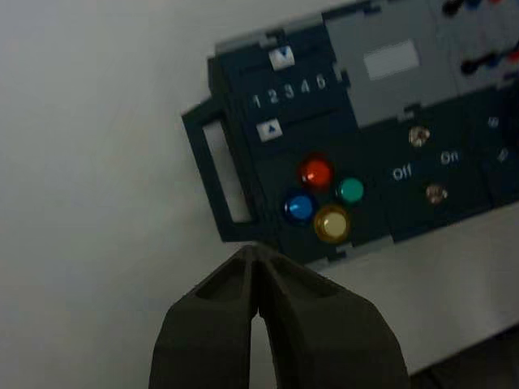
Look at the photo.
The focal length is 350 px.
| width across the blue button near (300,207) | 2.5 cm |
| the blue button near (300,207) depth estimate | 30.5 cm |
